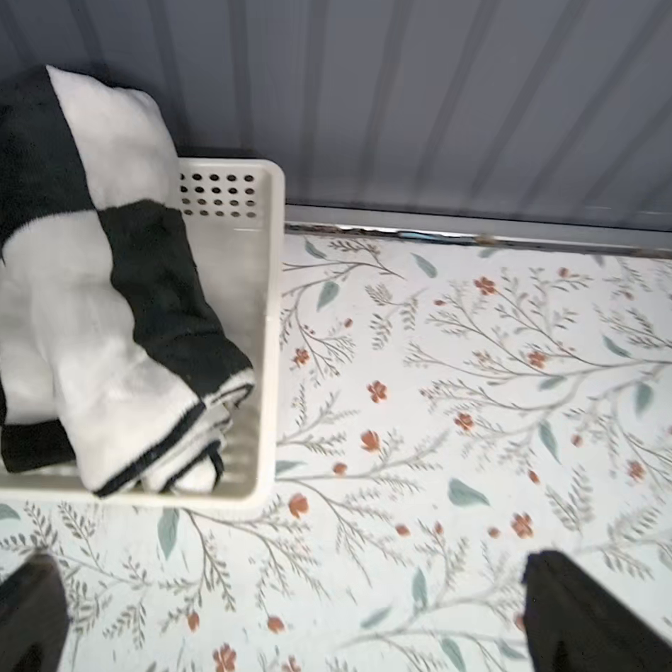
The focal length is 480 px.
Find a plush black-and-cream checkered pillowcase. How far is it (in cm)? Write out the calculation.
Pixel: (88, 294)
Opposite edges: (66, 70), (140, 486)
Span in pixels = sqrt((140 - 66)^2 + (486 - 70)^2) = 423 px
Actual span: about 24.4 cm
Distance from the camera = focal length * actual span / span in pixels = 480 * 24.4 / 423 = 27.7 cm
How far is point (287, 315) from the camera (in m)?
0.426
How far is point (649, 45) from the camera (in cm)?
33.4
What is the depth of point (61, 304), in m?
0.269
